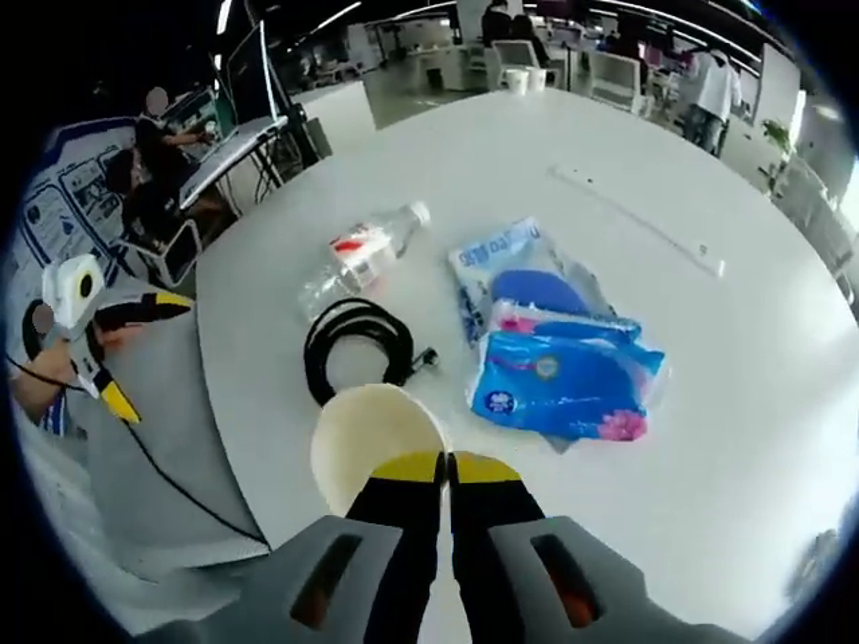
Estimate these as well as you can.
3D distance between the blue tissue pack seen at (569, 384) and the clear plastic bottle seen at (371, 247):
0.213 m.
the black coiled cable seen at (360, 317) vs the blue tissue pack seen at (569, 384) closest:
The blue tissue pack.
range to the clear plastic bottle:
0.262 m.
